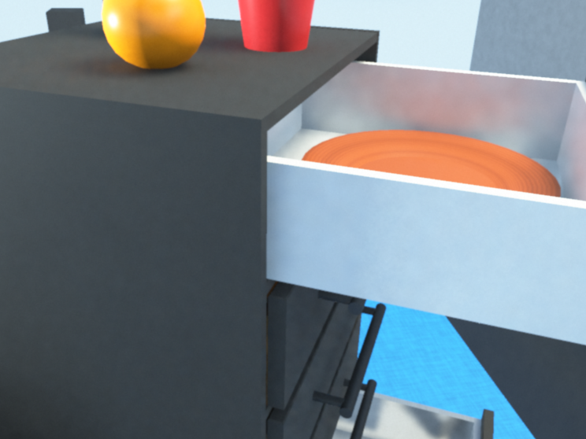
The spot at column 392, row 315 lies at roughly 1.014 meters from the camera.
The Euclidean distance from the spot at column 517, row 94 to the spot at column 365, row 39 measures 0.147 meters.
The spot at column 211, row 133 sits 0.295 meters from the camera.
